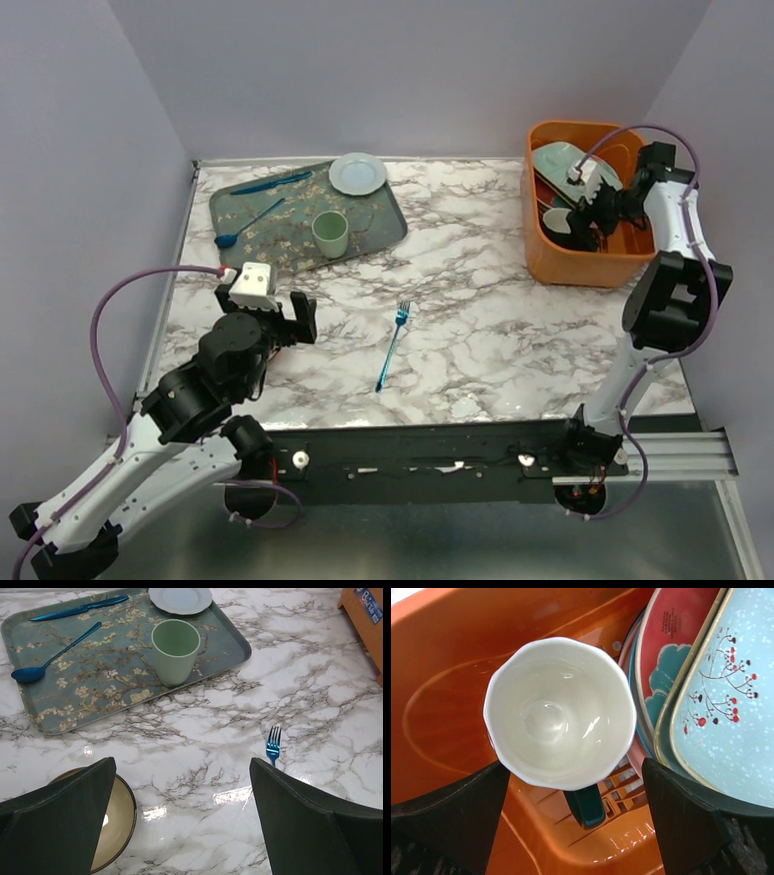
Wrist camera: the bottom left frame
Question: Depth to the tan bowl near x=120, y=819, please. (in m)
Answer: 0.348 metres.

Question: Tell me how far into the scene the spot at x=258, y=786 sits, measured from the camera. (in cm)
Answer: 13.3 centimetres.

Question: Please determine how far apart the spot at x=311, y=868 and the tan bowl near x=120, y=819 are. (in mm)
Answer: 319 millimetres.

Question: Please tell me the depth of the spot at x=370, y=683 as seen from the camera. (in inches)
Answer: 20.9 inches.

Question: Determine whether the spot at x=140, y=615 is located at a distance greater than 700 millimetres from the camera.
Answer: No.

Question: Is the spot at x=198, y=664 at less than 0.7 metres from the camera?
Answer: Yes.

